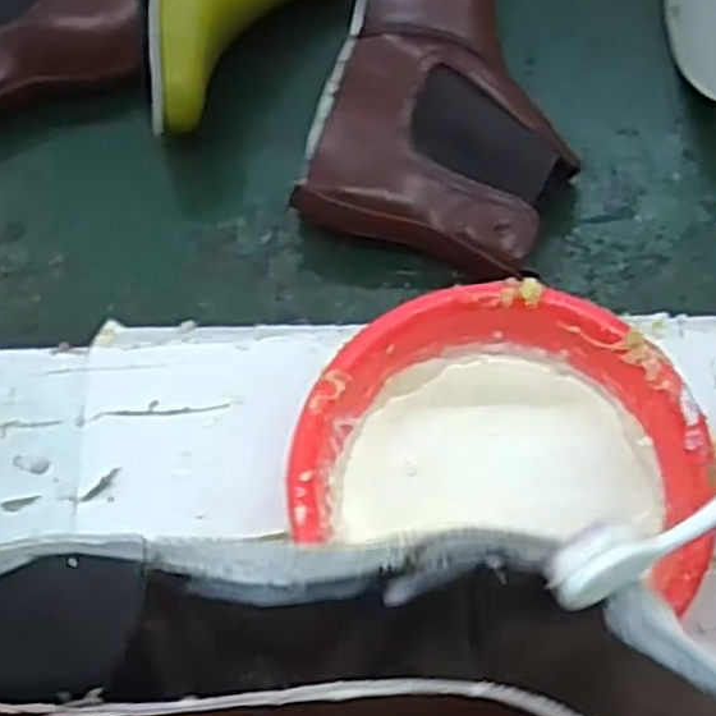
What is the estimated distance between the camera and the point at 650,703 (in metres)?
0.25

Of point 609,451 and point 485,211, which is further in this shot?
point 485,211

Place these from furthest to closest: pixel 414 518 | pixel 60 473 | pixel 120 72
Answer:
pixel 120 72 > pixel 60 473 > pixel 414 518

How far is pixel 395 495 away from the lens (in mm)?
435

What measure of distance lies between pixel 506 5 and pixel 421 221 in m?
0.24

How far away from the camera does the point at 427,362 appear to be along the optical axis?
18.29 inches

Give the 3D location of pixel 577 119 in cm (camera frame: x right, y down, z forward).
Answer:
(15.1, -16.1, 61.2)

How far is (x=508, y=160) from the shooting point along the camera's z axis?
0.54 metres

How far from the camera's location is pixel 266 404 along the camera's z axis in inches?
19.46

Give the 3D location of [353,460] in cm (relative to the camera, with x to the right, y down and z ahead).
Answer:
(-0.1, 5.2, 44.3)

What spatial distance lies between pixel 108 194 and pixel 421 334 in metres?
0.28

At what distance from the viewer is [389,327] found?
432mm

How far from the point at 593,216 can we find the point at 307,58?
0.23m

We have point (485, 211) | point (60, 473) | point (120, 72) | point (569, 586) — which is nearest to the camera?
point (569, 586)

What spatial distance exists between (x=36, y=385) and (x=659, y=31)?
0.48m

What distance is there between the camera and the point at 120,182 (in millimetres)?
617

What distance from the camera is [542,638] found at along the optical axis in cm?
26.6

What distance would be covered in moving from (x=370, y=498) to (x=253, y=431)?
0.09 meters

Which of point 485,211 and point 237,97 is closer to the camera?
point 485,211

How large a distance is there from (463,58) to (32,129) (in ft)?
0.95

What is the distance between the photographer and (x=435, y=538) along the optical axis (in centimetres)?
22.5

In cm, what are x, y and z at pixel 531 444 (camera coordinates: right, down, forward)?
(9.0, 4.5, 44.7)

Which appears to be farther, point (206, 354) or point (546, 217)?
point (546, 217)
